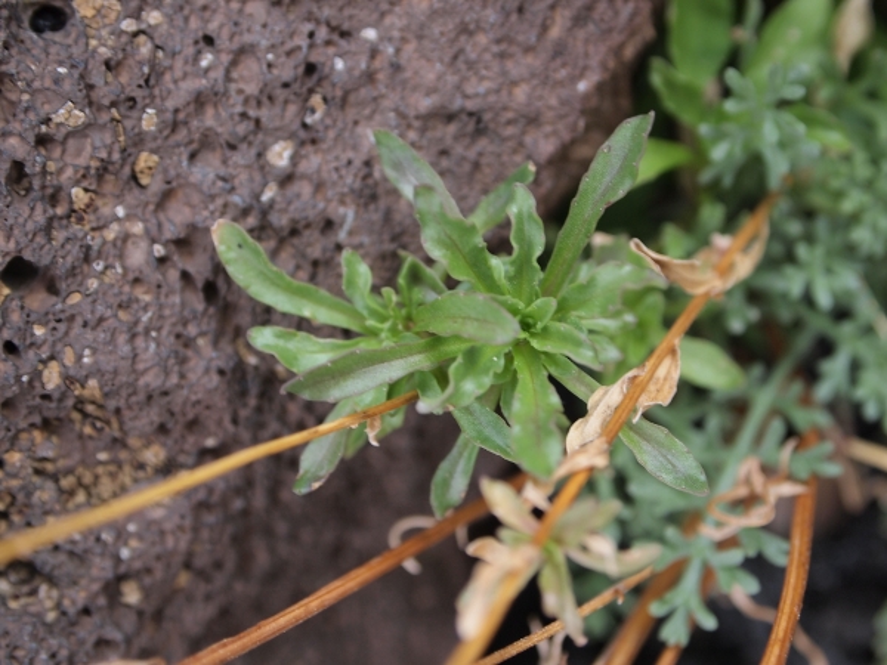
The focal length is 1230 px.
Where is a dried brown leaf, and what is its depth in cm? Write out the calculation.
Position in the image: (707, 263)
Edge pixels: (654, 269), (763, 254)
Size in the image = sqrt((763 - 654)^2 + (269 - 254)^2) = 110 px
Physical size: about 2.0 cm
Depth = focal length * physical size / size in the image = 1230 * 2.0 / 110 = 22.4 cm
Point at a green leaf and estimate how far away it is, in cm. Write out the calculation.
Position in the image: (374, 368)
Edge pixels: (287, 390), (473, 342)
Size in the image = sqrt((473 - 287)^2 + (390 - 342)^2) = 192 px
Physical size: about 2.9 cm
Depth = focal length * physical size / size in the image = 1230 * 2.9 / 192 = 18.6 cm
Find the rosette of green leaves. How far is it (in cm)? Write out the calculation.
Position in the image: (457, 324)
Edge pixels: (289, 368), (648, 271)
Size in the image = sqrt((648 - 289)^2 + (368 - 271)^2) = 372 px
Physical size: about 5.8 cm
Depth = focal length * physical size / size in the image = 1230 * 5.8 / 372 = 19.2 cm
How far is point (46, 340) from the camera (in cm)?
19.7
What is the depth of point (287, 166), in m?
0.211
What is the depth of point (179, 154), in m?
0.204
